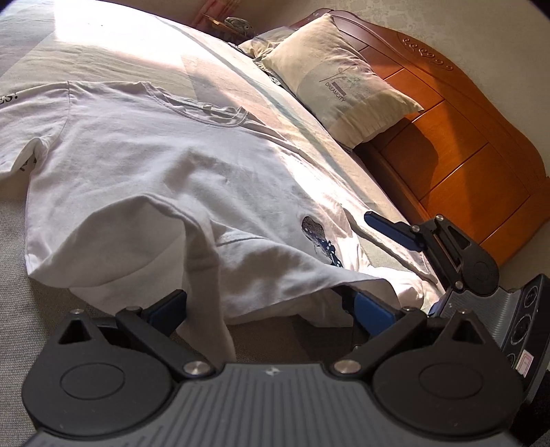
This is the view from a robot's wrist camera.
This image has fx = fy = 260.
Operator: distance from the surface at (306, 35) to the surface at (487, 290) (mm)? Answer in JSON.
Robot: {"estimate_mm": 1156}
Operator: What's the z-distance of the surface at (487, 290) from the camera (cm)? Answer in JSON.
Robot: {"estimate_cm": 15}
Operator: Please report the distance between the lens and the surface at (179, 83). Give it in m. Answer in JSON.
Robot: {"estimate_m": 0.40}
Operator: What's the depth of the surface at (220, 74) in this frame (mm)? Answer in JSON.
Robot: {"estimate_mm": 577}
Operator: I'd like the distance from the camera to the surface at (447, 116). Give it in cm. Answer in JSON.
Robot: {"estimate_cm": 77}
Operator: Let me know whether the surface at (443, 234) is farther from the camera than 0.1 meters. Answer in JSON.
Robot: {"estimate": true}
